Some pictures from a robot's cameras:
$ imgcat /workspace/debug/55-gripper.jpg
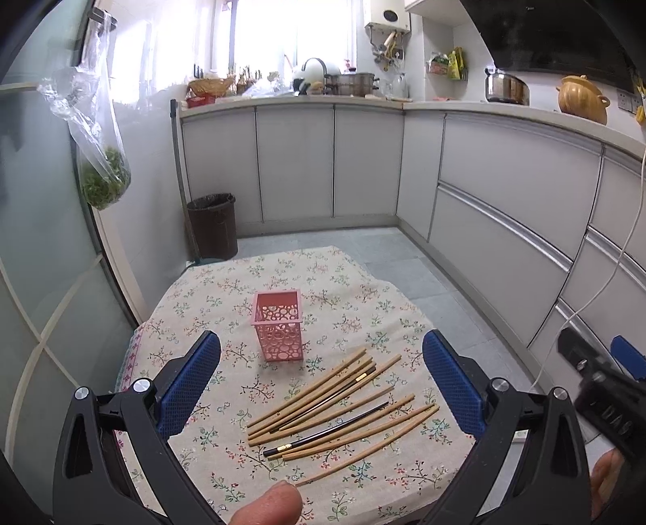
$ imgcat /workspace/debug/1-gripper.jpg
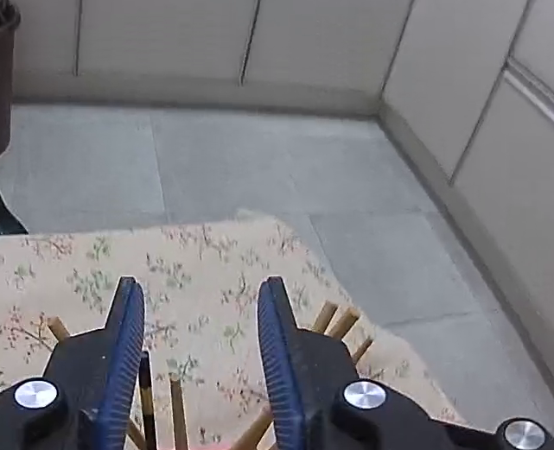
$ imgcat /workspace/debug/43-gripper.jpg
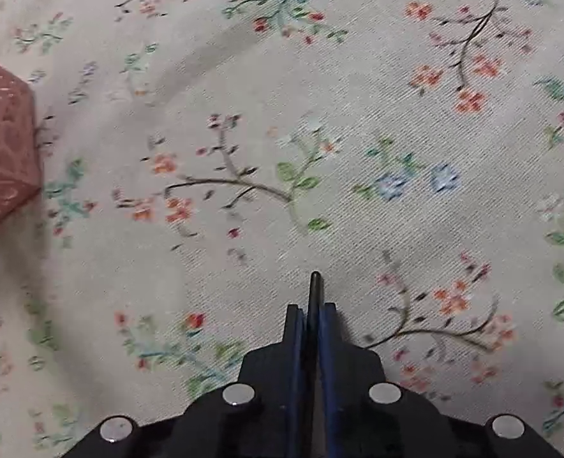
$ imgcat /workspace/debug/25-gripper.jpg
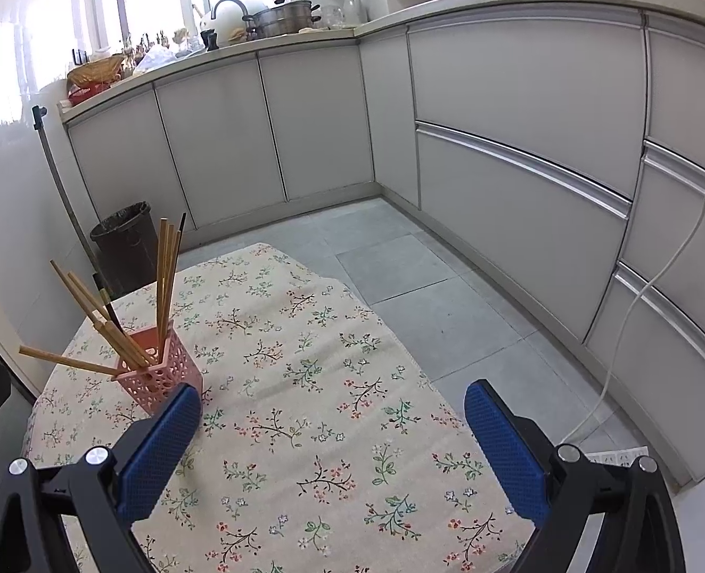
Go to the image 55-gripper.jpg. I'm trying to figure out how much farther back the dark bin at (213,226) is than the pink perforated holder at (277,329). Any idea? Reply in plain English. Around 27.7 inches, I think.
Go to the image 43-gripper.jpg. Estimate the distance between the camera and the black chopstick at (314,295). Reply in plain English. About 4.9 inches from the camera.
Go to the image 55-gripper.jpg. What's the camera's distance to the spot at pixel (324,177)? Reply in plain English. 51.5 inches, roughly.
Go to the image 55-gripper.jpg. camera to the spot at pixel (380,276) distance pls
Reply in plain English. Roughly 43.0 inches.
